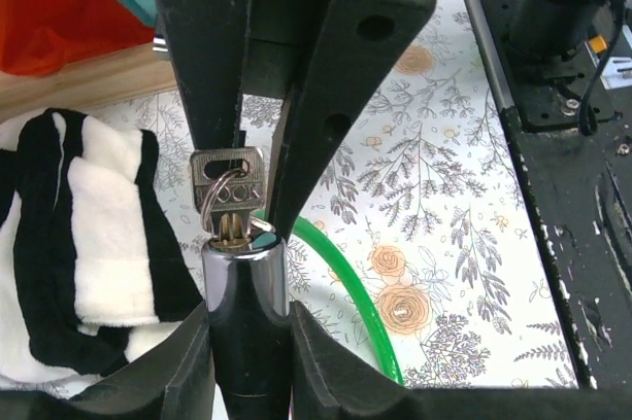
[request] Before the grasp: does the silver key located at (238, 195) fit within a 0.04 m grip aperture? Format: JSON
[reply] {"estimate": true}
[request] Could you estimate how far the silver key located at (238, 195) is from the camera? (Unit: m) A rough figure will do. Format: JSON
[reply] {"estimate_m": 0.11}
